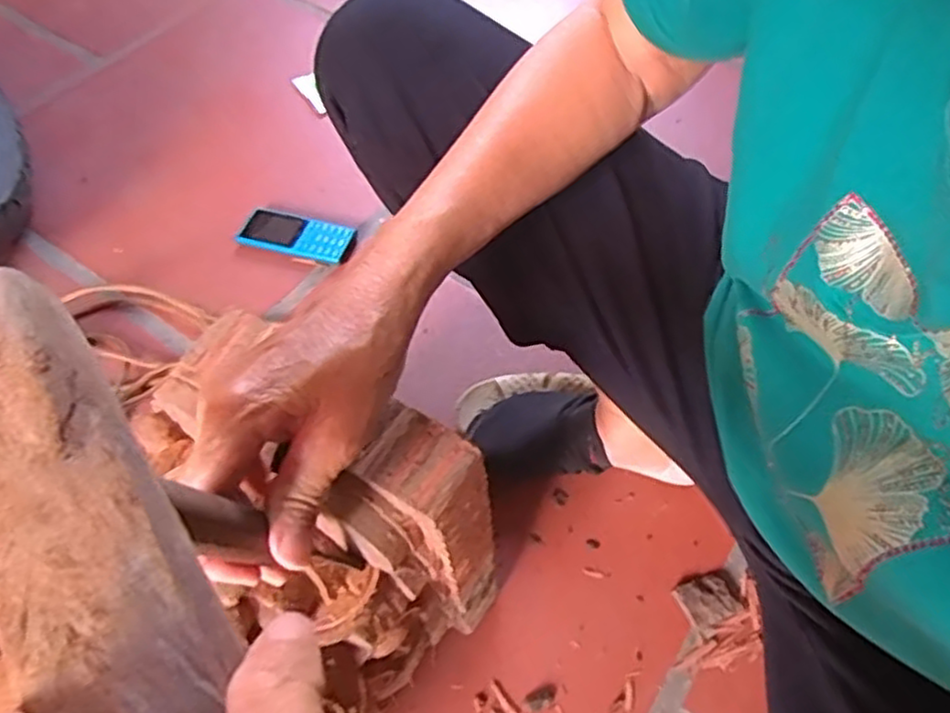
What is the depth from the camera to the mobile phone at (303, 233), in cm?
81.7
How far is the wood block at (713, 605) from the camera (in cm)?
58.6
